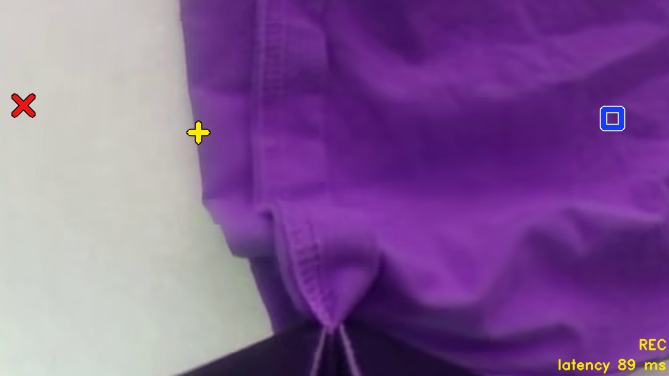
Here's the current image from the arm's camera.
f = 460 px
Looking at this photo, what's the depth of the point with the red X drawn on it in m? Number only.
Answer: 0.124
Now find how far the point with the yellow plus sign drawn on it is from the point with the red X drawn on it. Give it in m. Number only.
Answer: 0.063
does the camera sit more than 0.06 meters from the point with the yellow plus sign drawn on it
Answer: Yes
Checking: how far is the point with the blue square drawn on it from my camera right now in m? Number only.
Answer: 0.146
